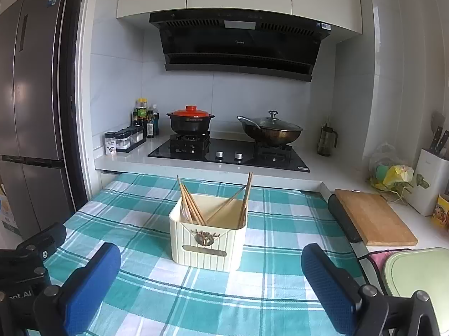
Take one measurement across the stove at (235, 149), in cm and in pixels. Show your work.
True size ≈ 74.3 cm
Edges: (164, 143), (299, 156)
Size in pixels = sqrt((299 - 164)^2 + (156 - 143)^2) = 136 px
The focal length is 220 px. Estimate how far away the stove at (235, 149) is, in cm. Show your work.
Depth = focal length * true size / size in pixels = 220 * 74.3 / 136 = 120.2 cm
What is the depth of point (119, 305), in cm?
35.4
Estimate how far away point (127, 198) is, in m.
0.741
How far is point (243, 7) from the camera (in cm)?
76.1
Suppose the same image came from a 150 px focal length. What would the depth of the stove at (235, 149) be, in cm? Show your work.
Depth = focal length * true size / size in pixels = 150 * 74.3 / 136 = 81.9 cm
